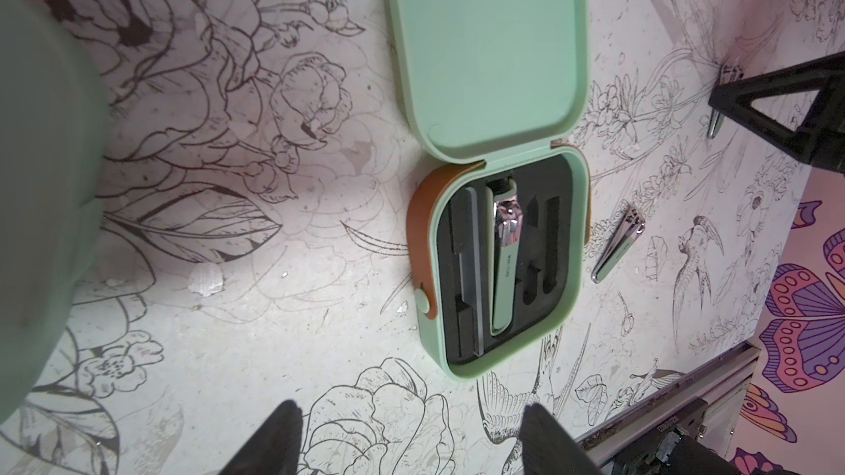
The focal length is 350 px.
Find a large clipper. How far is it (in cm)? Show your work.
Location: (507, 254)
Edge pixels: (506, 329), (508, 178)
Apparent span = √((508 - 506)² + (329 - 178)²) = 151 px
Real span ≈ 8.2 cm
Distance from the camera = focal length · real span / apparent span = 350 · 8.2 / 151 = 19.0 cm
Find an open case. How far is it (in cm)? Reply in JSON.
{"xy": [488, 27], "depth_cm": 15.7}
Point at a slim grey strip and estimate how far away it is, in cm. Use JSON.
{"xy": [477, 270], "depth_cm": 17.3}
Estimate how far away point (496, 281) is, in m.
0.18
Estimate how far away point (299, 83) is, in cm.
12.5
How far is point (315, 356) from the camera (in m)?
0.16
